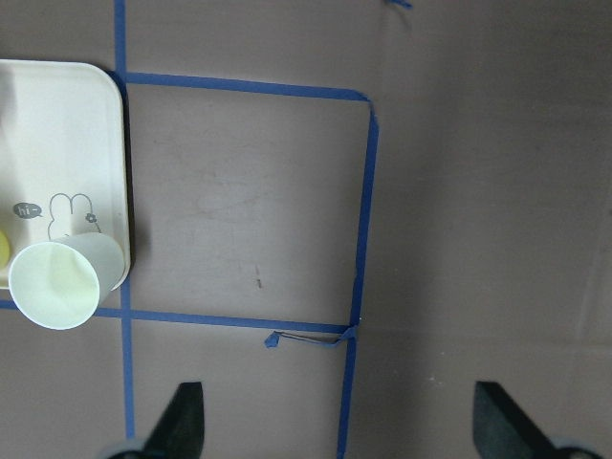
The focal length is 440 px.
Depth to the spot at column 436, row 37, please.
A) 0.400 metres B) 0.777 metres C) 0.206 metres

A) 0.400 metres

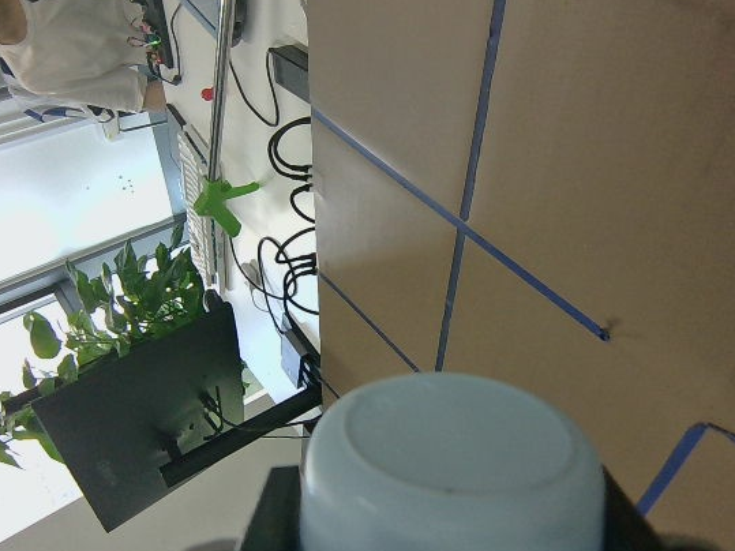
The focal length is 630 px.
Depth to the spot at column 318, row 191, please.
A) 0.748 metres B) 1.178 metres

A) 0.748 metres

